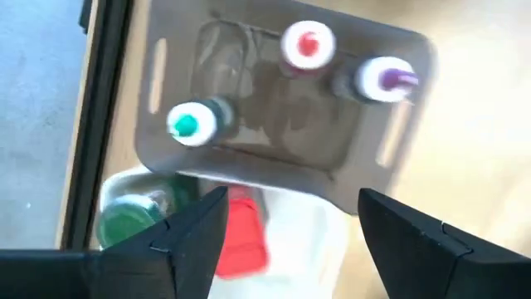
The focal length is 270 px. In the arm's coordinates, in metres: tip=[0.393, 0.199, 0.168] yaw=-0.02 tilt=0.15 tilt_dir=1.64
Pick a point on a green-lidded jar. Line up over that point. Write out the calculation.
Green-lidded jar: at (133, 211)
Going straight down, the gripper lands at: (280, 138)
Gap right in the picture ≈ -0.101 m
Gap up in the picture ≈ -0.032 m
Picture right, in the arm's axes = (cos(yaw), sin(yaw)) = (cos(-0.02), sin(-0.02)) = (1.000, -0.020)
Picture up, in the arm's axes = (-sin(yaw), cos(yaw)) = (0.020, 1.000)
Move = gap right × picture right + gap up × picture up = -0.101 × (1.000, -0.020) + (-0.032) × (0.020, 1.000) = (-0.102, -0.030) m
Goal = tip + move = (0.393, 0.199) + (-0.102, -0.030) = (0.291, 0.169) m
Distance to move = √((-0.102)² + (-0.030)²) = 0.106 m
Lined up to begin with (within 0.02 m)? 0.106 ≥ 0.02, so no
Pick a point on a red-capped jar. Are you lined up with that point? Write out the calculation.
Red-capped jar: at (241, 237)
Going straight down, the gripper lands at: (280, 138)
Gap right in the picture ≈ -0.032 m
Gap up in the picture ≈ -0.064 m
Picture right, in the arm's axes = (cos(yaw), sin(yaw)) = (cos(-0.02), sin(-0.02)) = (1.000, -0.020)
Picture up, in the arm's axes = (-sin(yaw), cos(yaw)) = (0.020, 1.000)
Move = gap right × picture right + gap up × picture up = -0.032 × (1.000, -0.020) + (-0.064) × (0.020, 1.000) = (-0.033, -0.063) m
Goal = tip + move = (0.393, 0.199) + (-0.033, -0.063) = (0.360, 0.136) m
Distance to move = √((-0.033)² + (-0.063)²) = 0.071 m
Lined up (within 0.02 m)? 0.071 ≥ 0.02, so no
